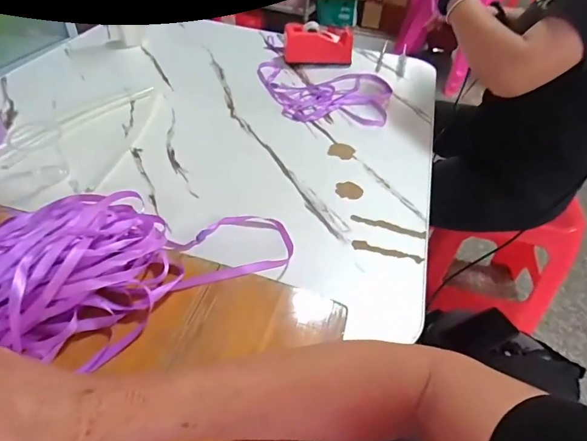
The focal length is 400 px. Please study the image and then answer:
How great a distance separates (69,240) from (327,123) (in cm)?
48.4

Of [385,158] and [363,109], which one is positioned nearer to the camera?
[385,158]

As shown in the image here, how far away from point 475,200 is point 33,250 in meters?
0.844

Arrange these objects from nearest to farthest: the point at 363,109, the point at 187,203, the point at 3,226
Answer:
the point at 3,226
the point at 187,203
the point at 363,109

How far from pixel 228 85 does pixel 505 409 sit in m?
0.729

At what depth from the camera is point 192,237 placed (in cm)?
49.9

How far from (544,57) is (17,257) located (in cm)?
70.6

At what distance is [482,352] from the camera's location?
2.826 ft

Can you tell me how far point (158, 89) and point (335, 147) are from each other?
0.367m

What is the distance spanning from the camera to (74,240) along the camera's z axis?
1.253 feet

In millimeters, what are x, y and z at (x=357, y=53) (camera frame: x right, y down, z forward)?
(151, -395, 947)

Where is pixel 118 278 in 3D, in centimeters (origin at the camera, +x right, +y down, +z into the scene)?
(-16.5, 5.5, 37.7)

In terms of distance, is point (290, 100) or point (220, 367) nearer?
point (220, 367)

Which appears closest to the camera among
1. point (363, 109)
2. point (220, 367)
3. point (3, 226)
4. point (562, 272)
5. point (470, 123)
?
point (220, 367)

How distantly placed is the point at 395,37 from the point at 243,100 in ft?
6.866

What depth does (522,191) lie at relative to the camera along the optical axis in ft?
2.685

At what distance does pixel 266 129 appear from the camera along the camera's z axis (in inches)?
27.42

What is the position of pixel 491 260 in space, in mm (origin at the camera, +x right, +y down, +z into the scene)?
(726, 148, 1467)

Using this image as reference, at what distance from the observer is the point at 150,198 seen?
0.549m

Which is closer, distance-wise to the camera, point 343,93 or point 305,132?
point 305,132

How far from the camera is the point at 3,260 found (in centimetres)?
35.9

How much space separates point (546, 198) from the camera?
800 millimetres

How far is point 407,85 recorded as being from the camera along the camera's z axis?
0.874m
